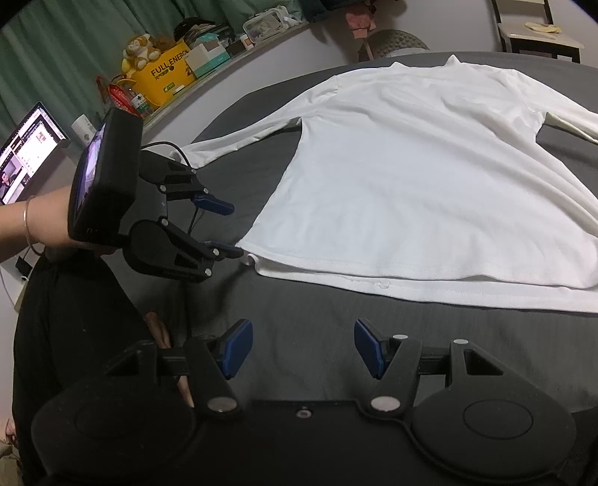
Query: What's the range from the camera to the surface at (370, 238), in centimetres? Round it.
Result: 29
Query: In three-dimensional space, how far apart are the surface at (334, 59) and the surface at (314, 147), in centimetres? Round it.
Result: 157
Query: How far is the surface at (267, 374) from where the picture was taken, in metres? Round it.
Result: 0.24
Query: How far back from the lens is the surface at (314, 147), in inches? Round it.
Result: 17
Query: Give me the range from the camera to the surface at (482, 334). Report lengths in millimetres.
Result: 186
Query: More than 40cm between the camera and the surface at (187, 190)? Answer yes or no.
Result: no
